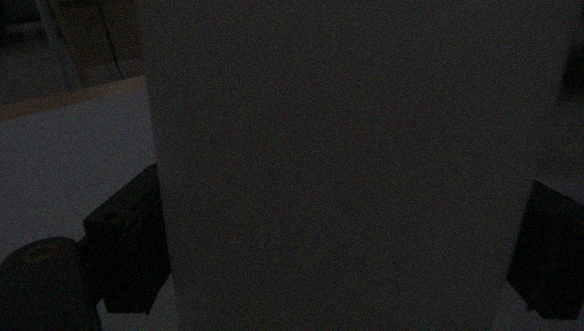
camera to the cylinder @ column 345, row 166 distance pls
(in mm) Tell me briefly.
52 mm.
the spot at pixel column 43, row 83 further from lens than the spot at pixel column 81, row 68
yes
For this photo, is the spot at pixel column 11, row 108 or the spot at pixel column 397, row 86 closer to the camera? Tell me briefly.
Looks like the spot at pixel column 397, row 86.
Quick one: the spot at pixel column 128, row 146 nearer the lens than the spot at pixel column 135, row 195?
no
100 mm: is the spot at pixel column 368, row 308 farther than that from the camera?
no
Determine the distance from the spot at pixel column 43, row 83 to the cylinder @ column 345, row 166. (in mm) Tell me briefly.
Best guess: 2650 mm.
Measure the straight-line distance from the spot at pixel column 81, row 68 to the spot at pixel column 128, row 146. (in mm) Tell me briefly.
Roughly 1419 mm.
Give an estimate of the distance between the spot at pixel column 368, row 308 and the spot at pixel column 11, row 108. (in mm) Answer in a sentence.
My estimate is 454 mm.
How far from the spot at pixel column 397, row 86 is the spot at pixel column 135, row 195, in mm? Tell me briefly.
Around 66 mm, point to point.
